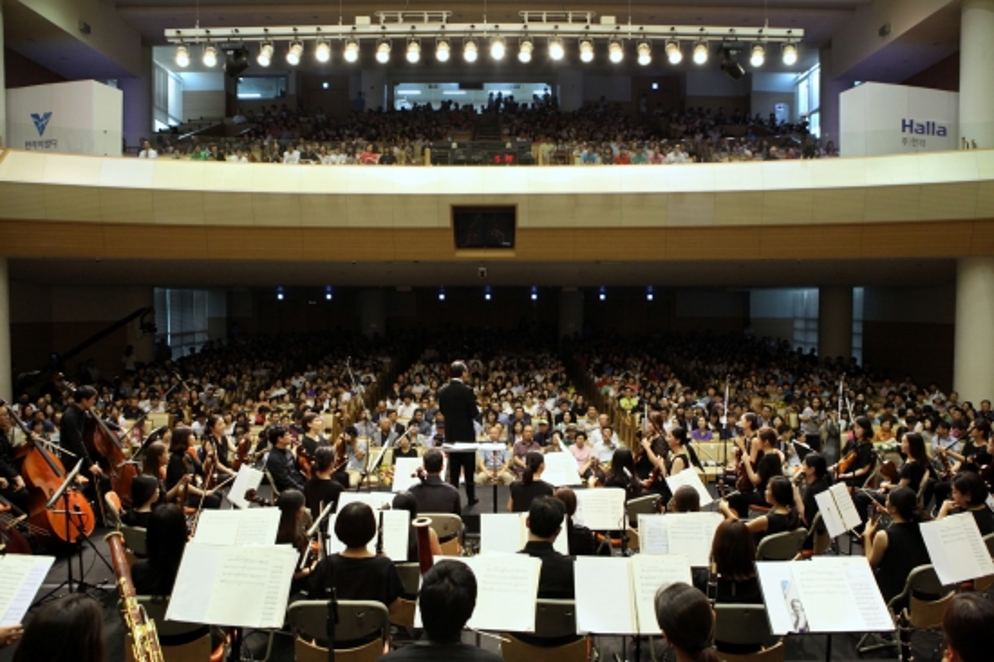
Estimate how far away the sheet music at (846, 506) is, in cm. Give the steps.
Edges: (836, 484), (854, 528)
Real span ≈ 35.1 cm
Span in pixels = √((854 - 836)² + (528 - 484)²) = 48 px
Focal length ≈ 760 px
Depth = focal length × real span / span in pixels = 760 × 35.1 / 48 = 555.8 cm
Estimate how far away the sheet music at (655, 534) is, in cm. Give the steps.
Edges: (654, 514), (654, 554)
Real span ≈ 25.6 cm
Span in pixels = 554 - 514 = 40 px
Depth = focal length × real span / span in pixels = 760 × 25.6 / 40 = 486.4 cm
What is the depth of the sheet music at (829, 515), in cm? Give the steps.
Edges: (821, 491), (839, 535)
Real span ≈ 34.2 cm
Span in pixels = √((839 - 821)² + (535 - 491)²) = 48 px
Depth = focal length × real span / span in pixels = 760 × 34.2 / 48 = 541.5 cm
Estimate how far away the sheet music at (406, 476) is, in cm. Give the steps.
Edges: (406, 457), (406, 490)
Real span ≈ 32.2 cm
Span in pixels = 490 - 457 = 33 px
Depth = focal length × real span / span in pixels = 760 × 32.2 / 33 = 741.6 cm
